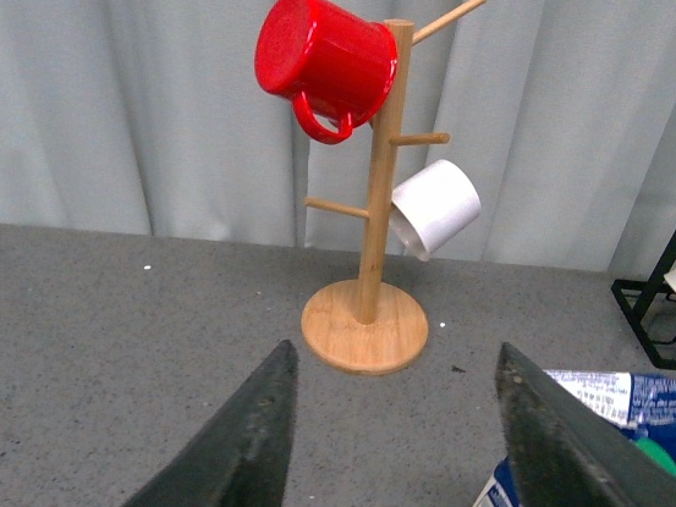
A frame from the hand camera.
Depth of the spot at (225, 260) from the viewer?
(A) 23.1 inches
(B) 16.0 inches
(A)
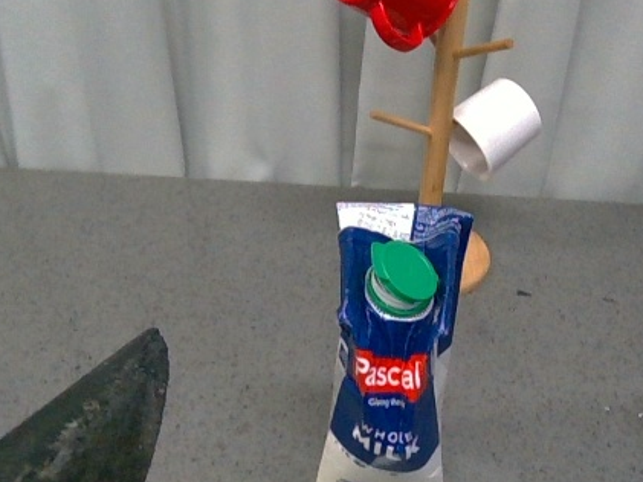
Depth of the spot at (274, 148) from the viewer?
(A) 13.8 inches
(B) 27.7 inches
(B)
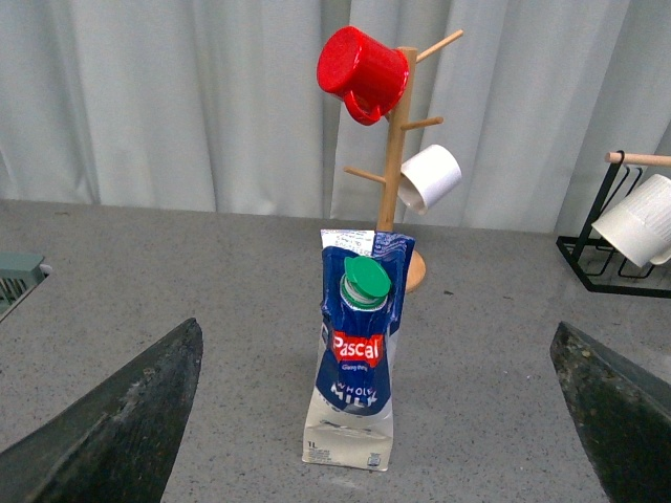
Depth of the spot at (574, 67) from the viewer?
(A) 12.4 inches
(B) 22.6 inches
(B)
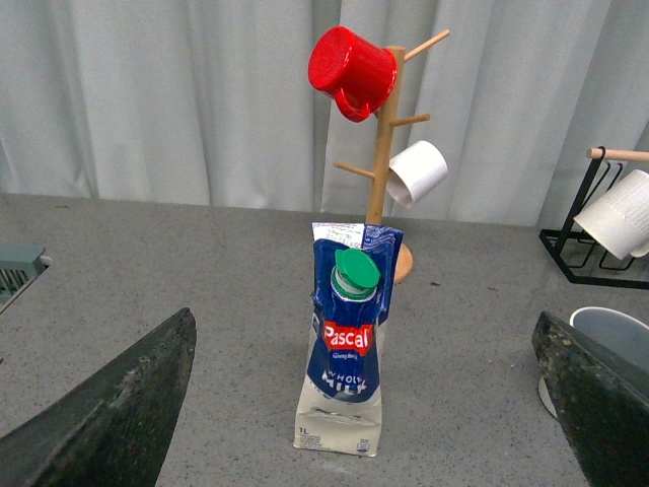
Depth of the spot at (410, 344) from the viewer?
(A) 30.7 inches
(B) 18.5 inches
(B)
